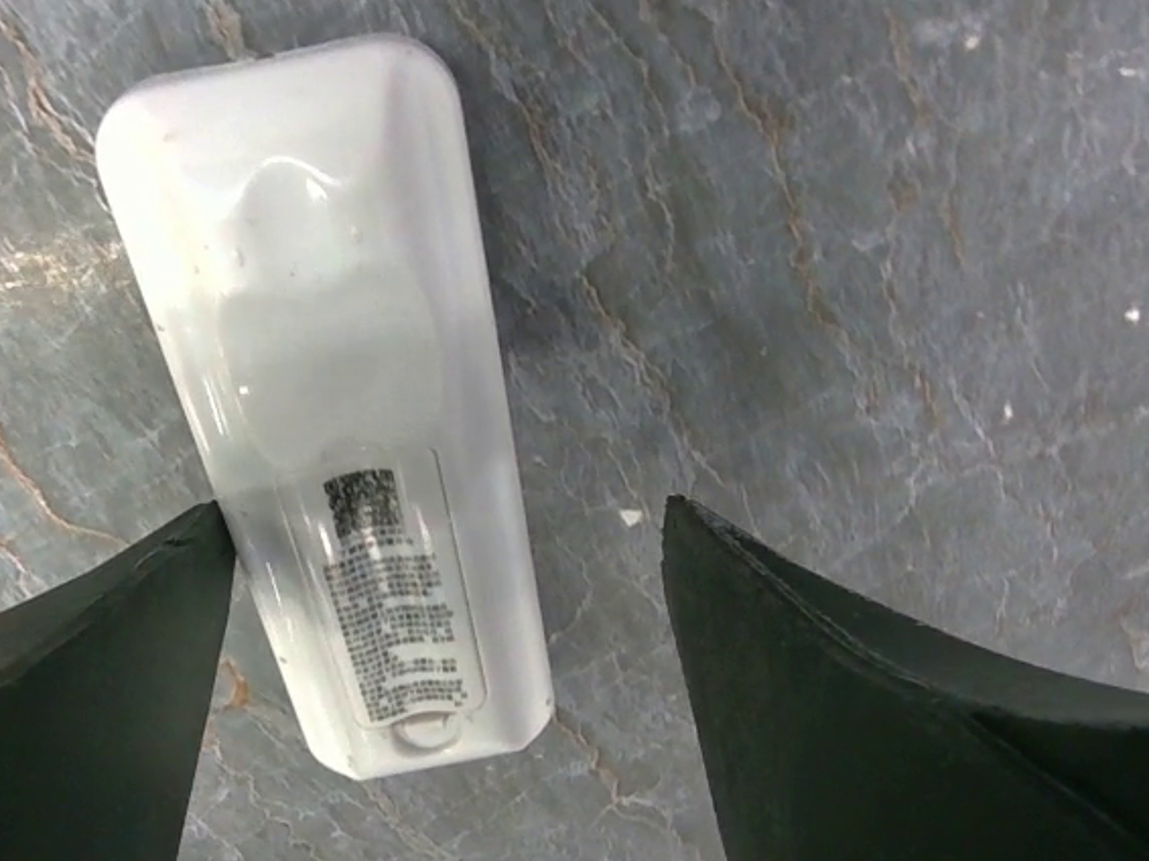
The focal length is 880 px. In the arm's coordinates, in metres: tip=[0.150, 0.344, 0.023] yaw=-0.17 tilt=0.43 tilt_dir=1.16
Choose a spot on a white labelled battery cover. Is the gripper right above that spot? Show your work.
White labelled battery cover: at (283, 161)
Where the gripper would land: (446, 517)
Error right in the image: about -0.021 m
Error up in the image: about 0.061 m
Image right, in the arm's axes = (cos(yaw), sin(yaw)) = (cos(-0.17), sin(-0.17)) = (0.986, -0.169)
Image up, in the arm's axes = (-sin(yaw), cos(yaw)) = (0.169, 0.986)
Move = error right * image right + error up * image up = -0.021 * (0.986, -0.169) + 0.061 * (0.169, 0.986) = (-0.010, 0.064) m
Goal = tip + move = (0.150, 0.344) + (-0.010, 0.064) = (0.140, 0.408) m
Distance to move = sqrt((-0.010)^2 + 0.064^2) = 0.065 m
Lined up (within 0.02 m)? 0.065 >= 0.02, so no
